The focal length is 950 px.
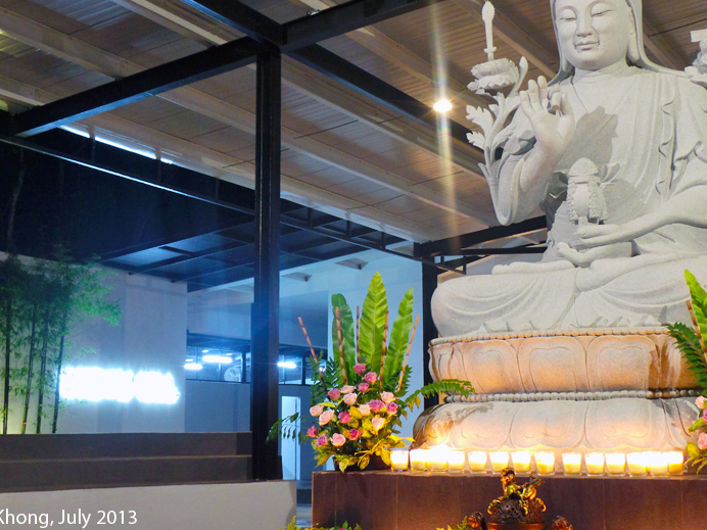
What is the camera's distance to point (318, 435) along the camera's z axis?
3.87m

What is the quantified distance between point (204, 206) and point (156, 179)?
62 cm

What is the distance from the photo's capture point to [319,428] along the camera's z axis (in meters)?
3.92

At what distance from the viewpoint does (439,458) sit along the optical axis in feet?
11.8

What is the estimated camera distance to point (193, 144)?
7.68 m

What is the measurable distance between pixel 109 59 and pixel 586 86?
3232 millimetres

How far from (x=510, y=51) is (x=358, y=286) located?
5474 millimetres

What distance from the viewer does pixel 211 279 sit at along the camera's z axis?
317 inches

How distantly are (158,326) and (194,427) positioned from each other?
877 mm

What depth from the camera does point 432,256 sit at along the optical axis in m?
11.2

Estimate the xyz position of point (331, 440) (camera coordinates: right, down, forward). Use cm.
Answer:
(-9, 70, 380)

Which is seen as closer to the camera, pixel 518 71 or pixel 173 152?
pixel 518 71

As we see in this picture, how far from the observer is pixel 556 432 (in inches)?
140

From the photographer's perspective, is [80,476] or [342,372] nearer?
[342,372]

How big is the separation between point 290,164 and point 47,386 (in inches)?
123

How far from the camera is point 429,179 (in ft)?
29.7

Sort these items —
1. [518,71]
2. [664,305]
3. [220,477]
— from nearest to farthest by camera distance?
[664,305]
[518,71]
[220,477]

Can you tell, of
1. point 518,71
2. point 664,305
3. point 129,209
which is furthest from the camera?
point 129,209

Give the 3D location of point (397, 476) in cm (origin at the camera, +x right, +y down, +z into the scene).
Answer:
(17, 79, 357)

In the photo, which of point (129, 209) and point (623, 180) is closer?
point (623, 180)

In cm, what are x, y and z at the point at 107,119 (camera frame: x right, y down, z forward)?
(-177, -105, 693)

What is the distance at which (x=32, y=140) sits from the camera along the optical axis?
6.62 metres

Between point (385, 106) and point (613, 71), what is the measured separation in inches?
117
